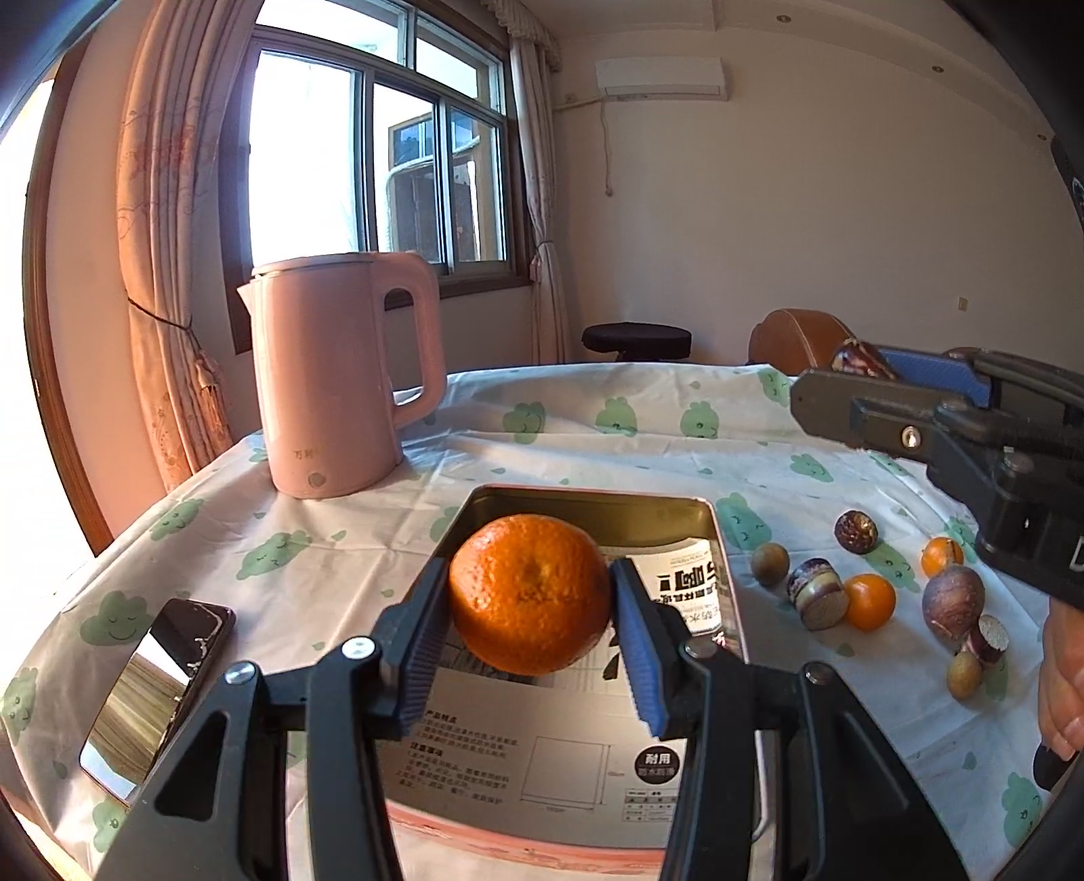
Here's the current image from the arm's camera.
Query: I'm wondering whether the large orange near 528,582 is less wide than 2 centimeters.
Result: No
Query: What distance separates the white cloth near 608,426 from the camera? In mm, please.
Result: 427 millimeters
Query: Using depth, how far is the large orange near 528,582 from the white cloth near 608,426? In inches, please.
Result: 13.6 inches
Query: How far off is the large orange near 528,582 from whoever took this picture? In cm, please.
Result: 9.9 centimeters
